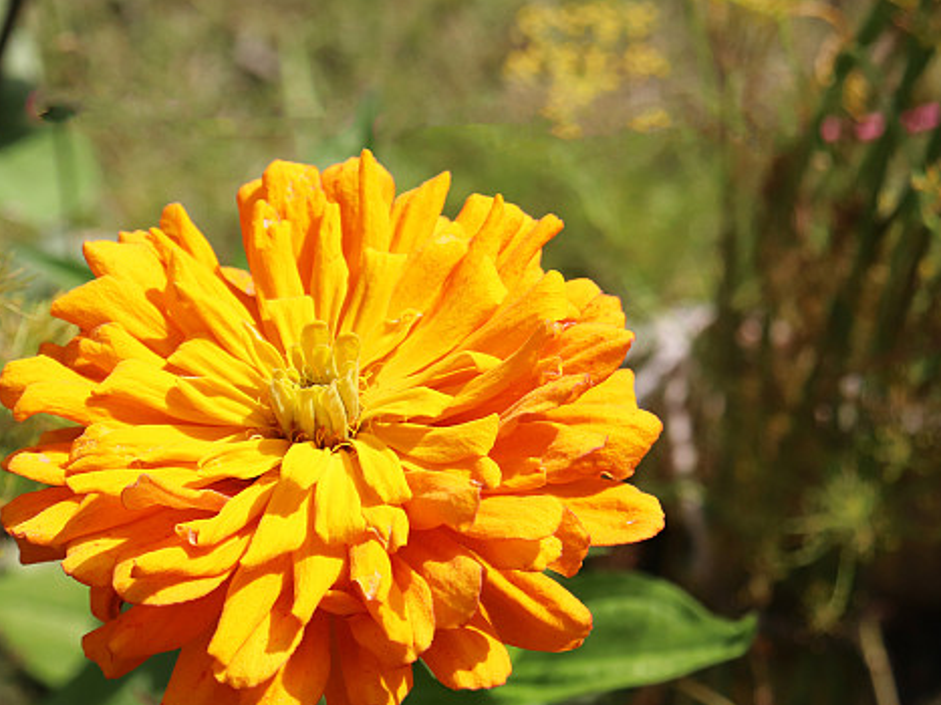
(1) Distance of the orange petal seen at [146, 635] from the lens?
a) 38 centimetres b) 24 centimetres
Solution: b
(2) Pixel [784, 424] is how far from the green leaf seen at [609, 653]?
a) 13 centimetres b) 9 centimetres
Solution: b
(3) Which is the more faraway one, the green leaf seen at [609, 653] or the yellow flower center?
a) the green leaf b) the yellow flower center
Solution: a
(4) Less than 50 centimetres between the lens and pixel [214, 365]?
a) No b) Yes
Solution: b
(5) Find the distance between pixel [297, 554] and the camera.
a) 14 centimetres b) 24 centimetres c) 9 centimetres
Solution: b
